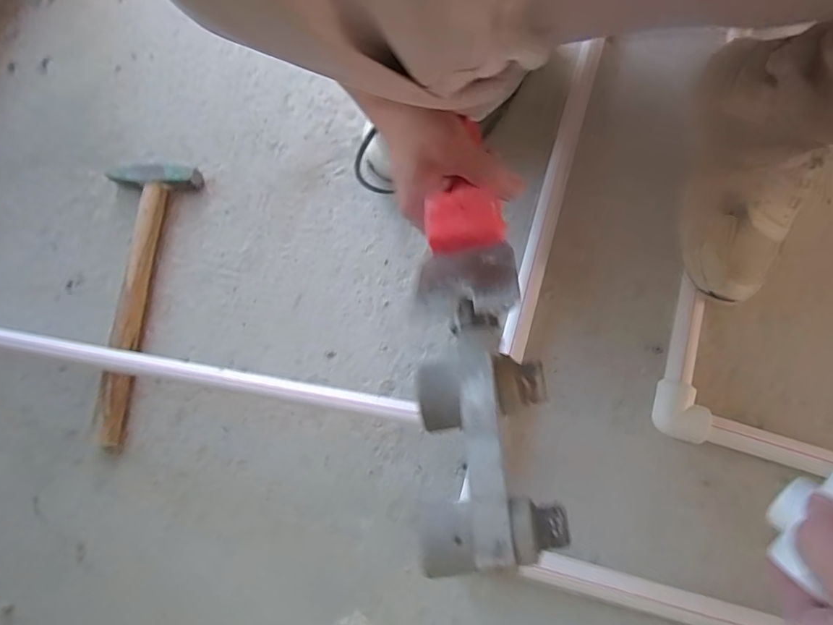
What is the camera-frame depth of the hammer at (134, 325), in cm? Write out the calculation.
Edge pixels: (131, 164), (119, 452)
True span parallel to the image plane ≈ 30.7 cm
Span in the image = √((131 − 119)² + (452 − 164)²) = 288 px
Focal length ≈ 490 px
Depth = focal length × true span ÷ span in the image = 490 × 30.7 ÷ 288 = 52.2 cm
